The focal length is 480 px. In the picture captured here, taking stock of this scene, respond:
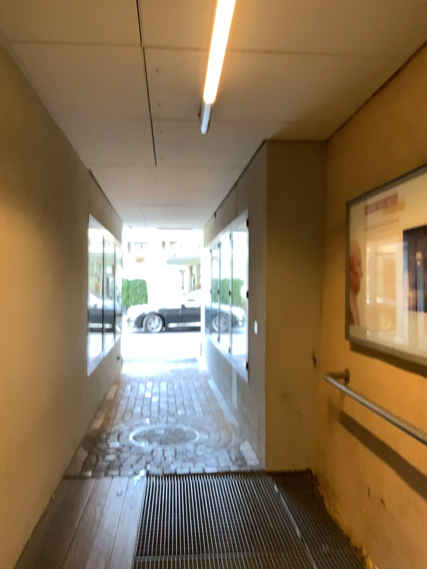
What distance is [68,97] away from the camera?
9.39ft

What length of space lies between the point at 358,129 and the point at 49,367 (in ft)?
8.32

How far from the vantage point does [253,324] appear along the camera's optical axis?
4.23 m

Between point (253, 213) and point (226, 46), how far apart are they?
2047 millimetres

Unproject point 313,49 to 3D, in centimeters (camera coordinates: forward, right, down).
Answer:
(225, 47, -110)

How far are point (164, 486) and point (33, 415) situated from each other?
116cm

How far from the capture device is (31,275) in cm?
265

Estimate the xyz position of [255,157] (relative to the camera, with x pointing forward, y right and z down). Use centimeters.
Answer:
(399, 35, -105)

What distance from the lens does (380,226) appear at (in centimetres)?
259

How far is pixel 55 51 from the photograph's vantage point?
2303mm

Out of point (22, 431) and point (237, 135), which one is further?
point (237, 135)

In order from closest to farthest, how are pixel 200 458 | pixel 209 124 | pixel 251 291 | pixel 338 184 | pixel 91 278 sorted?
pixel 209 124, pixel 338 184, pixel 200 458, pixel 251 291, pixel 91 278

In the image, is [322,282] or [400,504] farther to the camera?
[322,282]

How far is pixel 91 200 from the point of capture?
486 cm

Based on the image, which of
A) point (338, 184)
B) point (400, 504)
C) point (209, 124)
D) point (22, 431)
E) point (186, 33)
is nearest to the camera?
point (186, 33)

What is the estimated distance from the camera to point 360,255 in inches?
114

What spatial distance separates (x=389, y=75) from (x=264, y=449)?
9.15ft

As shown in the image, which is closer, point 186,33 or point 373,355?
point 186,33

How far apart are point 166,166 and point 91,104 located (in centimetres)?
147

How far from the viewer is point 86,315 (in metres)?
4.62

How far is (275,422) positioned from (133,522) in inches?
53.0

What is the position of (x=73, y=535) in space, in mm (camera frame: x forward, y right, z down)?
(2736, -808, 1451)

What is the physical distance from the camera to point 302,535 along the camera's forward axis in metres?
2.78
